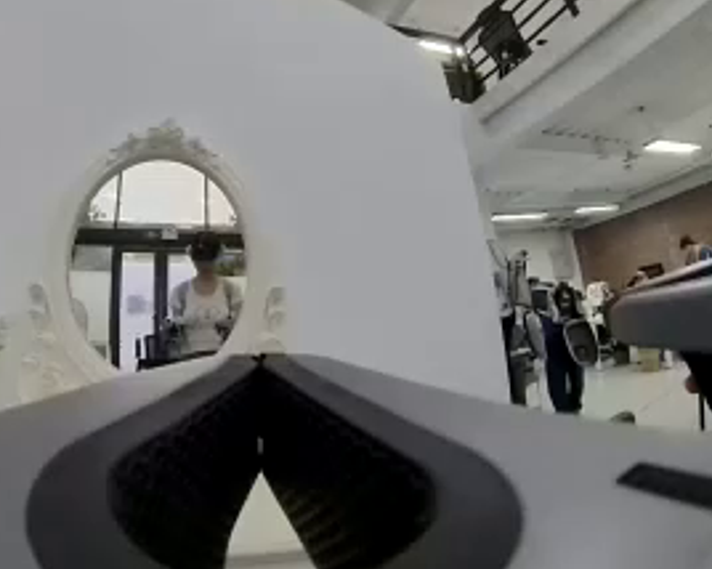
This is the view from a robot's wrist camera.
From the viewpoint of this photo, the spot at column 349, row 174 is 1189 millimeters away.
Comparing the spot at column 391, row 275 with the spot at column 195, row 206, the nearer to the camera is the spot at column 195, row 206.
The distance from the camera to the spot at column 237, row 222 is 1050 millimeters.
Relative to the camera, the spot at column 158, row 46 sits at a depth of 956 millimeters.
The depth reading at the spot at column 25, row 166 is 784 millimeters.
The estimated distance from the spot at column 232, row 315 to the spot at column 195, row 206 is 309 millimeters.
